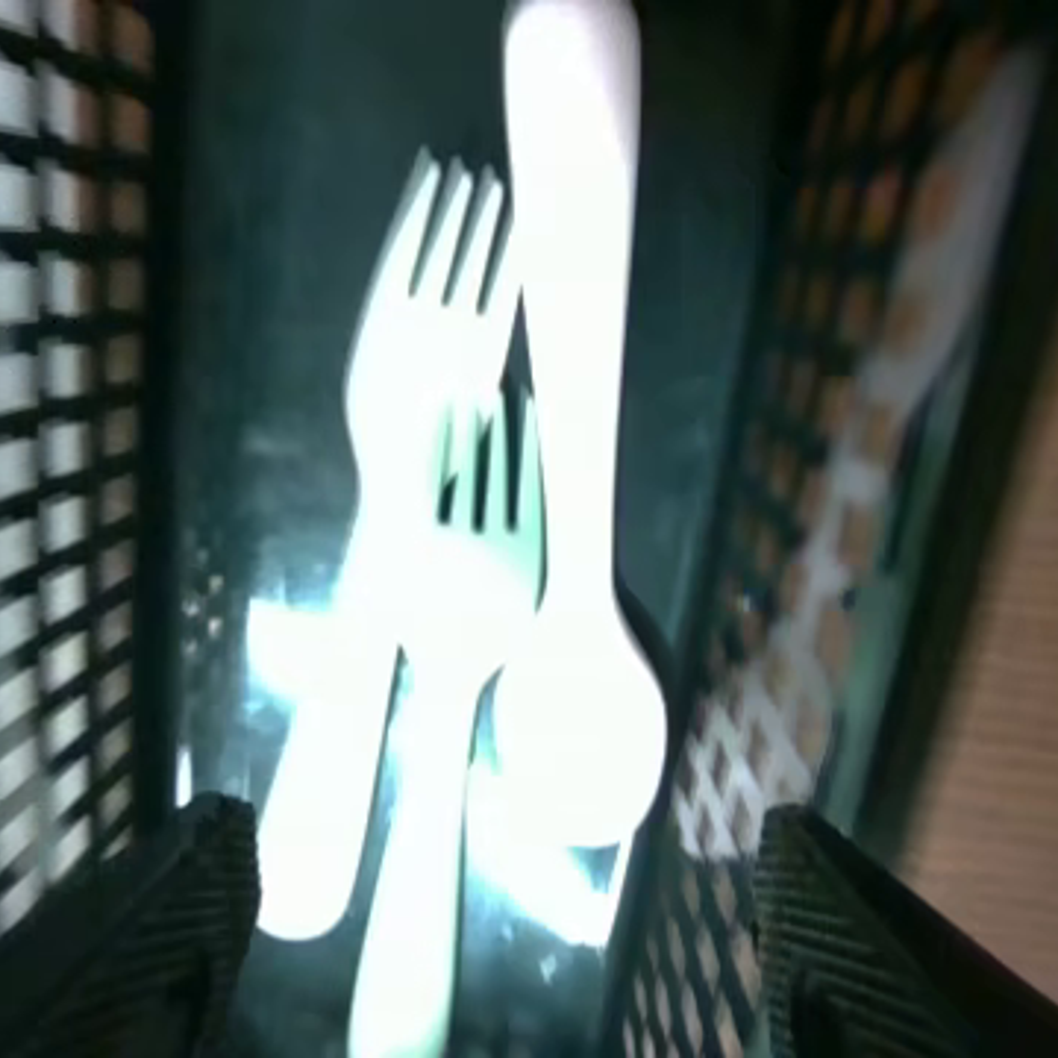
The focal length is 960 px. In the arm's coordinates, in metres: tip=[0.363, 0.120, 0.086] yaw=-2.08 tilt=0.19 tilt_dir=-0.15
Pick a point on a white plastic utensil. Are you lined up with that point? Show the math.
White plastic utensil: pixel (577, 692)
Spot straight below the gripper: (534, 591)
Gap right in the image ≈ 0.009 m
Gap up in the image ≈ -0.020 m
Image right, in the arm's axes = (cos(yaw), sin(yaw)) = (cos(-2.08), sin(-2.08)) = (-0.487, -0.873)
Image up, in the arm's axes = (-sin(yaw), cos(yaw)) = (0.873, -0.487)
Move = gap right * image right + gap up * image up = 0.009 * (-0.487, -0.873) + (-0.020) * (0.873, -0.487) = (-0.022, 0.002) m
Goal = tip + move = (0.363, 0.120) + (-0.022, 0.002) = (0.341, 0.122) m
Length of the move = sqrt((-0.022)^2 + 0.002^2) = 0.022 m
Lined up (within 0.02 m)? 0.022 >= 0.02, so no
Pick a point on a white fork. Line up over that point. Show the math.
White fork: pixel (433, 339)
Spot straight below the gripper: (534, 591)
Gap right in the image ≈ -0.018 m
Gap up in the image ≈ 0.047 m
Image right, in the arm's axes = (cos(yaw), sin(yaw)) = (cos(-2.08), sin(-2.08)) = (-0.487, -0.873)
Image up, in the arm's axes = (-sin(yaw), cos(yaw)) = (0.873, -0.487)
Move = gap right * image right + gap up * image up = -0.018 * (-0.487, -0.873) + 0.047 * (0.873, -0.487) = (0.050, -0.007) m
Goal = tip + move = (0.363, 0.120) + (0.050, -0.007) = (0.413, 0.113) m
Length of the move = sqrt(0.050^2 + (-0.007)^2) = 0.050 m
Lined up before the move (within 0.02 m)? 0.050 >= 0.02, so no
